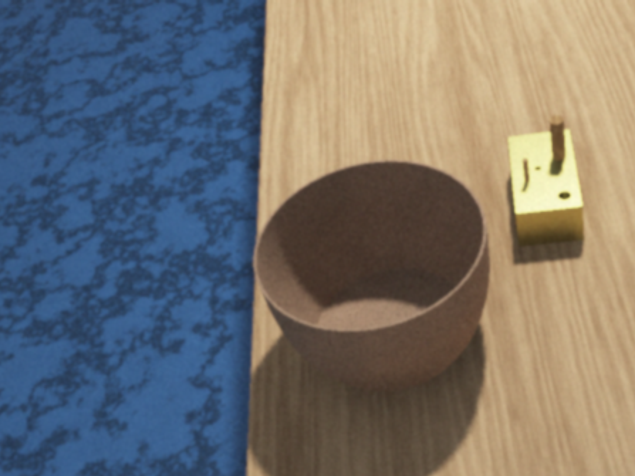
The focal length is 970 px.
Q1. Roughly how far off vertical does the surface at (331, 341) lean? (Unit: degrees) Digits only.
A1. 1

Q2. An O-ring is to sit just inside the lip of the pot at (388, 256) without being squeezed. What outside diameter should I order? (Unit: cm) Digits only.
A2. 15.3

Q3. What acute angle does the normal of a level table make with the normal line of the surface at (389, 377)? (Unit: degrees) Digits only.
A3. 74

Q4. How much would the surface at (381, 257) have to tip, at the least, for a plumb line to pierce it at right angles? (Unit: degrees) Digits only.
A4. 62

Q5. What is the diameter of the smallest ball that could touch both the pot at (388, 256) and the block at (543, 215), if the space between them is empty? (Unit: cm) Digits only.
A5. 4.5

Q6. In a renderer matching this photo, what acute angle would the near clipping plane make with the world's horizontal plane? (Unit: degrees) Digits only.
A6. 47

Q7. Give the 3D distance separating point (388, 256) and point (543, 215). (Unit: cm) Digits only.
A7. 12.0

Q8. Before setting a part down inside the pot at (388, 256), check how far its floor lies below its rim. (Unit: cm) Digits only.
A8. 9.2

